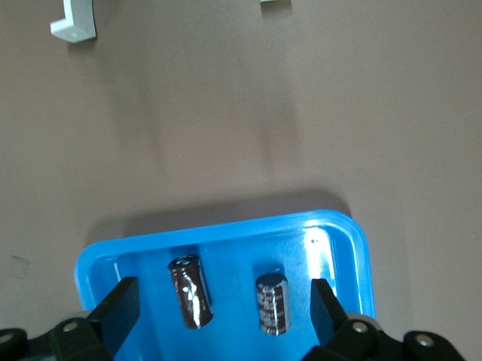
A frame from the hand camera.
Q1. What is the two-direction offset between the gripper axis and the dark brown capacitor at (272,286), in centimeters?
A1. 3.6 centimeters to the right; 3.6 centimeters down.

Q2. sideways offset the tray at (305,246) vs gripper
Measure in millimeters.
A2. 68 millimeters to the right.

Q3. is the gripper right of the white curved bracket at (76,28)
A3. Yes.

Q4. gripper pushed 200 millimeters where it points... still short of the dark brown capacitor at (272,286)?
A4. No.

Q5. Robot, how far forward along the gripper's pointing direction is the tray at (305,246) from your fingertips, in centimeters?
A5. 11.0 centimeters.

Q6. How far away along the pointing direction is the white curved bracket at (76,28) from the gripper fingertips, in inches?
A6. 3.6 inches.

